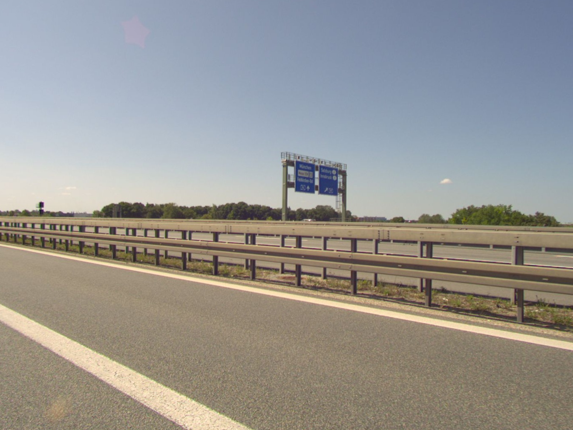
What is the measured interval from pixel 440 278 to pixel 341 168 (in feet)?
210

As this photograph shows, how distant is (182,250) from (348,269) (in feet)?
16.1

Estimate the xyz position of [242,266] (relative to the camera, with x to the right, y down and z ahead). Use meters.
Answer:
(-1.27, 1.42, 12.13)

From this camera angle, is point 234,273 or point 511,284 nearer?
point 511,284

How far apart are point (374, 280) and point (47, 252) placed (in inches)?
515

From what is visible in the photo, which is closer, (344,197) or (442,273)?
(442,273)

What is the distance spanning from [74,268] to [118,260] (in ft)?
10.3

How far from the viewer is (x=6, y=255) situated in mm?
14751

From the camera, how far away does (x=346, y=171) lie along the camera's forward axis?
6932cm

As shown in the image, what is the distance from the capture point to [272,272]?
37.1 feet

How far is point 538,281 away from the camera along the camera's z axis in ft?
18.9

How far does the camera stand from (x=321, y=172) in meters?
62.9

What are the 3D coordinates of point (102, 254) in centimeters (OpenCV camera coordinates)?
(-744, 154, 1678)

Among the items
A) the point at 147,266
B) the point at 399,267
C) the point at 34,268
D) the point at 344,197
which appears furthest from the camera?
the point at 344,197

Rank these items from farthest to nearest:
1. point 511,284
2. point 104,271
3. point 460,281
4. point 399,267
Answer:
point 104,271 > point 399,267 > point 460,281 > point 511,284

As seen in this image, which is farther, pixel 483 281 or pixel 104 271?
pixel 104 271

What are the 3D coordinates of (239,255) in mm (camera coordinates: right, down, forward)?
(-1038, 867, 9351)

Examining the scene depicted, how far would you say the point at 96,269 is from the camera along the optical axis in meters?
11.1

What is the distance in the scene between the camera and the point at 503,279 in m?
5.95

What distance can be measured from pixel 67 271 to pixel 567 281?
10.5 meters

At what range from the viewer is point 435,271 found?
662cm

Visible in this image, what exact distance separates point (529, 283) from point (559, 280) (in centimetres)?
33

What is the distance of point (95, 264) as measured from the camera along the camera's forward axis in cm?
1198
